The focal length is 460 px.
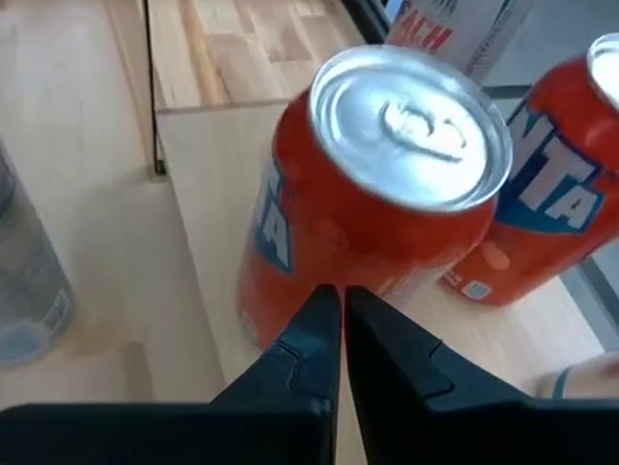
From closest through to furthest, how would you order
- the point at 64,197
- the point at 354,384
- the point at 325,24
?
1. the point at 354,384
2. the point at 64,197
3. the point at 325,24

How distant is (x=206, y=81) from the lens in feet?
1.111

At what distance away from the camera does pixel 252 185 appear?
0.806 ft

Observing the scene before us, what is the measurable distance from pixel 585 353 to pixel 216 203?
0.683 ft

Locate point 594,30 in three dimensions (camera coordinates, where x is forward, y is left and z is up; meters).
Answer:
(2.320, -1.452, 1.029)

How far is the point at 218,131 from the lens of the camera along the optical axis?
0.849 ft

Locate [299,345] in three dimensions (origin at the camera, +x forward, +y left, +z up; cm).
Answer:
(7.4, 0.2, -1.8)

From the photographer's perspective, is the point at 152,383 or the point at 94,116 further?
the point at 94,116

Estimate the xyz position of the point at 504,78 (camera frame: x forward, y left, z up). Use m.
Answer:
(1.928, -0.824, 0.648)

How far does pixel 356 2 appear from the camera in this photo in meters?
0.419

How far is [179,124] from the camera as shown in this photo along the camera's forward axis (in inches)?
10.03

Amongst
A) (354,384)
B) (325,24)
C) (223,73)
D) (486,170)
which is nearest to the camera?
(354,384)

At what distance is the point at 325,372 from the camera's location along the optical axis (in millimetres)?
65

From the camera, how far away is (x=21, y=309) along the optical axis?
179 mm

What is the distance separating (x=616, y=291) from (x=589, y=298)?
0.119 metres

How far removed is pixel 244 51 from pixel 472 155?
294 millimetres

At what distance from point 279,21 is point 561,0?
103.75 inches

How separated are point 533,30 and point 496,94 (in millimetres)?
606

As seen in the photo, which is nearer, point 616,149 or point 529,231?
point 616,149

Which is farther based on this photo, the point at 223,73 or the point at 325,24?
the point at 325,24

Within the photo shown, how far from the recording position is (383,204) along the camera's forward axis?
106 millimetres

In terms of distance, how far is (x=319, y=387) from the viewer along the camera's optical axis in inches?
2.41

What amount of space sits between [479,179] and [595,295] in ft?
5.208
